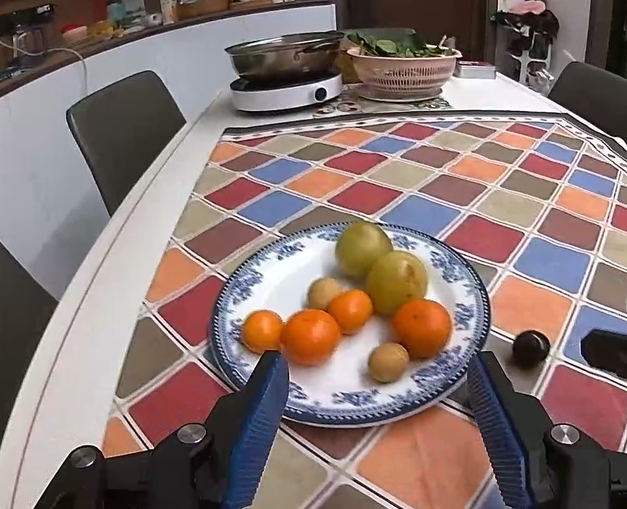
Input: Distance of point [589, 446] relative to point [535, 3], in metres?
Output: 2.441 metres
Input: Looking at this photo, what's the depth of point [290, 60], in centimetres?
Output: 71.2 centimetres
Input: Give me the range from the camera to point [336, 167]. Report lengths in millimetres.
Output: 534 millimetres
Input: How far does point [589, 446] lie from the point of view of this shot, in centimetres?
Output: 6.1 centimetres
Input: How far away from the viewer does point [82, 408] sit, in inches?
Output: 10.2 inches
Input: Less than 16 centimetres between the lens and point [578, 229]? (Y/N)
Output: N
